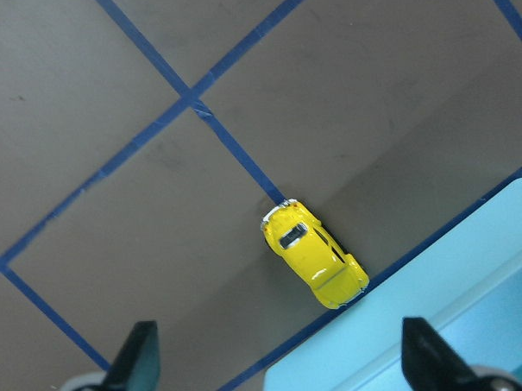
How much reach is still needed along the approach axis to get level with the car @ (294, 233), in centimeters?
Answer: 17.4 centimeters forward.
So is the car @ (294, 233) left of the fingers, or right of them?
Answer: Looks like right.
